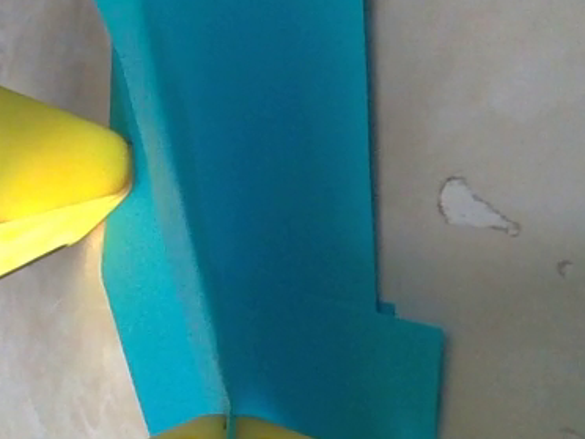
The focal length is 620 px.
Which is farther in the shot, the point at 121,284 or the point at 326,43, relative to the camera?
the point at 121,284

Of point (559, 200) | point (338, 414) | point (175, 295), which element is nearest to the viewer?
point (559, 200)

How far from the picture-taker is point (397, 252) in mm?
89

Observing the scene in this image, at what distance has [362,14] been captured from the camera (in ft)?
0.311

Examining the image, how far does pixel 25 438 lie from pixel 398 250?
0.179 m

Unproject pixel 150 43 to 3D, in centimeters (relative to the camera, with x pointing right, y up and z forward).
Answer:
(-3.1, 3.9, 13.3)

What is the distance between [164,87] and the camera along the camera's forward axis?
131 millimetres

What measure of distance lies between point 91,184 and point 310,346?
0.071 meters

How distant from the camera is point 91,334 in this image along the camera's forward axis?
17.0 centimetres

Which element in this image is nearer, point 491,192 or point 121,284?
point 491,192

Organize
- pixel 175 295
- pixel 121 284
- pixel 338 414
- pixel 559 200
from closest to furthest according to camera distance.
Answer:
pixel 559 200, pixel 338 414, pixel 175 295, pixel 121 284

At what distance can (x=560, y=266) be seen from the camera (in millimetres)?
71

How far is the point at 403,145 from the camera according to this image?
8.9cm

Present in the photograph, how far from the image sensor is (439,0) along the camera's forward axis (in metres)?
0.086

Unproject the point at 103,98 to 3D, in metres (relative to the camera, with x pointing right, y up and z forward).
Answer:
(-0.055, 0.035, 0.175)

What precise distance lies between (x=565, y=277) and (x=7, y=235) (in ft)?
0.373

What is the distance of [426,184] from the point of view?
0.281 feet

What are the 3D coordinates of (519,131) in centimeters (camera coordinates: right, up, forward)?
(2.7, 1.0, 7.6)

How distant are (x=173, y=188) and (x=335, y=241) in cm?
4.6

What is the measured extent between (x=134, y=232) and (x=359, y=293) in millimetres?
76

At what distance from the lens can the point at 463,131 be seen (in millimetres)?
82
